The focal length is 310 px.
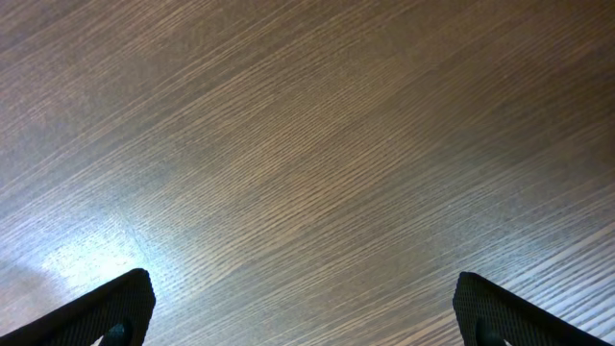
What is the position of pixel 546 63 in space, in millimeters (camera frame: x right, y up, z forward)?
(187, 84, 239)

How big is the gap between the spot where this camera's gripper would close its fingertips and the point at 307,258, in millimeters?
167

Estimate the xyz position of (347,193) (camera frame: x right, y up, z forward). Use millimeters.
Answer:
(35, -18, 254)

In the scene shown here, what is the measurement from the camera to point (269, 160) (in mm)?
258

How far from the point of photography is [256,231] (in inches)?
10.26

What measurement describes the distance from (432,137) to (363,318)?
0.516 ft

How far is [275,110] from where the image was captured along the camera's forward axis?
25.7 cm

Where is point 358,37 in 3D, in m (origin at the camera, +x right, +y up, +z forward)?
(0.044, 0.109, 0.250)

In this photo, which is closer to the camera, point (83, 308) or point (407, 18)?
point (83, 308)

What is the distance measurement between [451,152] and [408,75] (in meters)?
0.070

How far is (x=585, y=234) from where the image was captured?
24.0 cm

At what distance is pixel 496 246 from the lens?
0.806 ft

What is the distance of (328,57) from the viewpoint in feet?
0.829

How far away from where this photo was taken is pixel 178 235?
0.873ft

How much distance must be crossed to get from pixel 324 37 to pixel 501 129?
0.519ft

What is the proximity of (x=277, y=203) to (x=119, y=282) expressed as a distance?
0.592 ft

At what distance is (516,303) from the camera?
0.071 meters

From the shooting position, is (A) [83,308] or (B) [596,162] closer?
(A) [83,308]

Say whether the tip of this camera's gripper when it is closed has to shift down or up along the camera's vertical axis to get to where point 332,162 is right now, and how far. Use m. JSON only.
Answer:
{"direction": "up", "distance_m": 0.042}

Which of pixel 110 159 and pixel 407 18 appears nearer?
pixel 407 18

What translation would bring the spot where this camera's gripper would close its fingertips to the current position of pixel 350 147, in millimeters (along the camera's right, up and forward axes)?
(37, 55, 158)

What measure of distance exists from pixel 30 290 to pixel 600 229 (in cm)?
48.3

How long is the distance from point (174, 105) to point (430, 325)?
0.919 ft

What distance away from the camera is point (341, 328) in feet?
0.844

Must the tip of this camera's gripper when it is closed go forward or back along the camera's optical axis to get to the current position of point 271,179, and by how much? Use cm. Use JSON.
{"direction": "forward", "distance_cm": 16.4}
